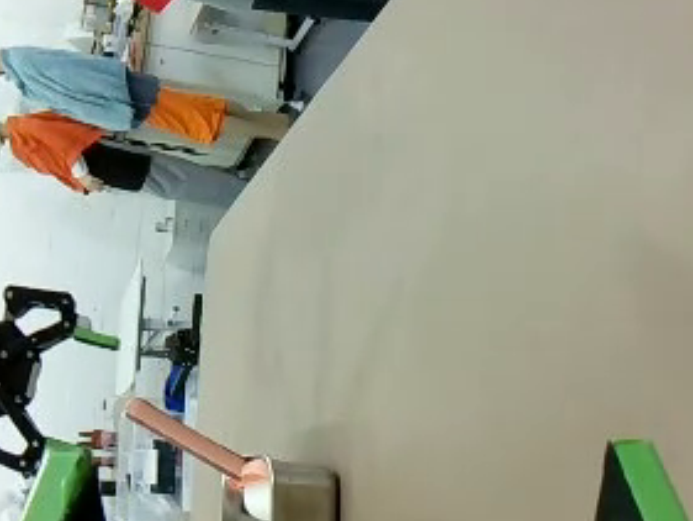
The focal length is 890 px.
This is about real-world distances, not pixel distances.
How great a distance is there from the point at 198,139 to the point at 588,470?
417.5 cm

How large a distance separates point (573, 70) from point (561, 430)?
0.173 m

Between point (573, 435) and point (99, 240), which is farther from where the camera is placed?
point (99, 240)

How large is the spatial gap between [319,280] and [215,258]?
54.0cm

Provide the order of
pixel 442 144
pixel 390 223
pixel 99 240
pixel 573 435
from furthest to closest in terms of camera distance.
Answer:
pixel 99 240
pixel 390 223
pixel 442 144
pixel 573 435

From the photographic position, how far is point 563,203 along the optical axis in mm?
418

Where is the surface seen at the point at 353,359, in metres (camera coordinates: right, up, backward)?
(0.005, -0.075, -0.677)

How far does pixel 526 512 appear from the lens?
41.7cm

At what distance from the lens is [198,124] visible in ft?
14.308

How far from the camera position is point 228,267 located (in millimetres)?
1182

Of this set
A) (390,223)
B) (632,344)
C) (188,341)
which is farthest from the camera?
(188,341)

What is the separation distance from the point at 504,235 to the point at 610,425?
14.0 cm

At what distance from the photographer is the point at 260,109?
460.2 centimetres

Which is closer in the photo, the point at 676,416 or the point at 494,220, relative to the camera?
the point at 676,416

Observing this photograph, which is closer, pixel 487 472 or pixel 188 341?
pixel 487 472

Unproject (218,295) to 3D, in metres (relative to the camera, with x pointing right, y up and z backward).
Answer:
(-0.178, -0.048, -1.237)

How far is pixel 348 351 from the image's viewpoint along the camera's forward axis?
0.687 meters

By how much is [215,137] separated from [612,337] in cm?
416.5

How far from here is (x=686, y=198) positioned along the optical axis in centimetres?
33.1

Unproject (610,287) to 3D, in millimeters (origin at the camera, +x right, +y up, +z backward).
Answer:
(114, -12, -374)

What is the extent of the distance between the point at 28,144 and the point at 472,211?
179.19 inches

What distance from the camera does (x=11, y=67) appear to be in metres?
3.939

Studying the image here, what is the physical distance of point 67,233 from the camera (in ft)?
16.690
